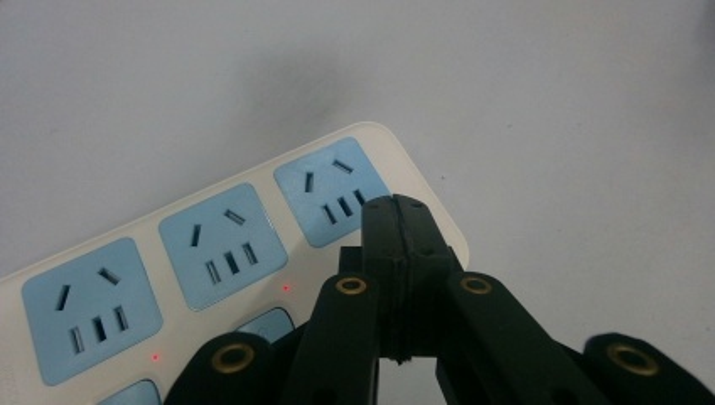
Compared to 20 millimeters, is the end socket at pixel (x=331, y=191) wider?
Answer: yes
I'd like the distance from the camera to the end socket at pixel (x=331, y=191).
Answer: roughly 13 centimeters
